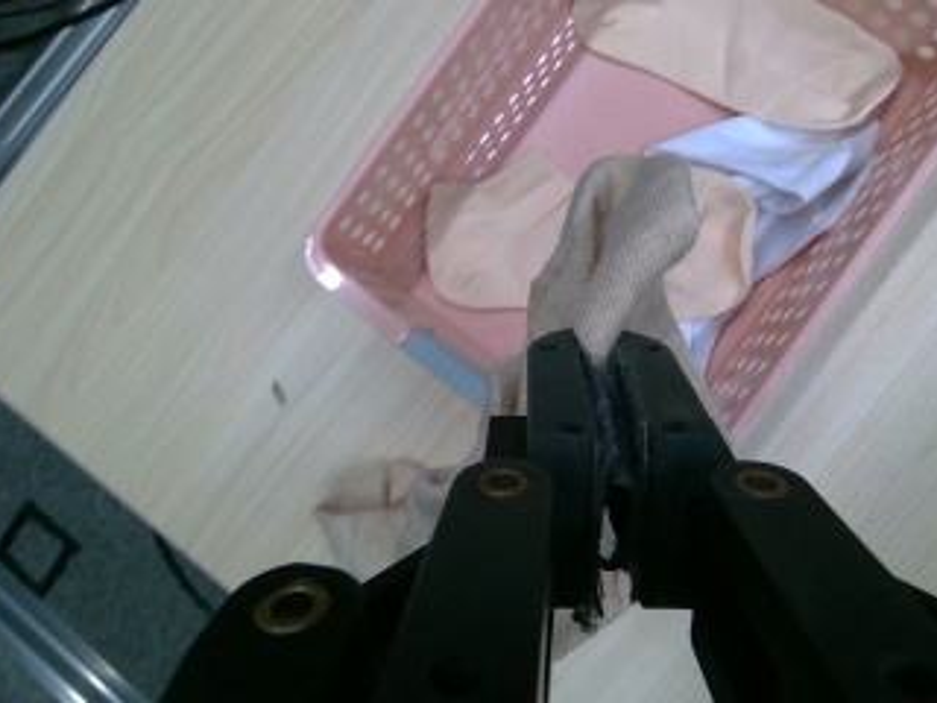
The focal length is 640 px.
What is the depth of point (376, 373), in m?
0.372
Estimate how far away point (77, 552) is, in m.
1.016
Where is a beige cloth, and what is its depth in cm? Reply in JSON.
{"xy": [774, 57], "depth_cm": 35.4}
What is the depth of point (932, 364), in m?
0.356
